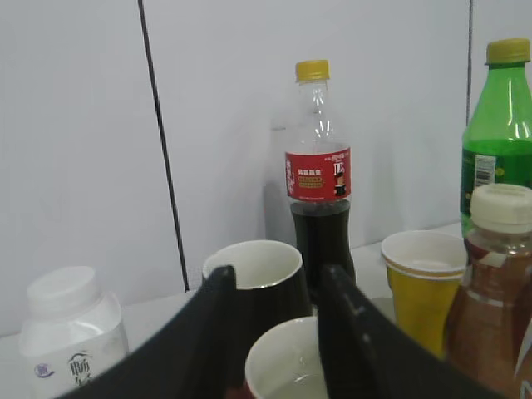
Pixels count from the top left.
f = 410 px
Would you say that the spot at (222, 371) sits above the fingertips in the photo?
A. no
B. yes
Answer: A. no
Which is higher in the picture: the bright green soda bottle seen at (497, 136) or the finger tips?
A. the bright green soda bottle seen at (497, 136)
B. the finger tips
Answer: A. the bright green soda bottle seen at (497, 136)
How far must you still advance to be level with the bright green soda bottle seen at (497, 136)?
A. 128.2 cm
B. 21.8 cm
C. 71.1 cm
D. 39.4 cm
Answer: B. 21.8 cm
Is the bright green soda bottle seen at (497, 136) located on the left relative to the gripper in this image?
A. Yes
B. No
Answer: B. No
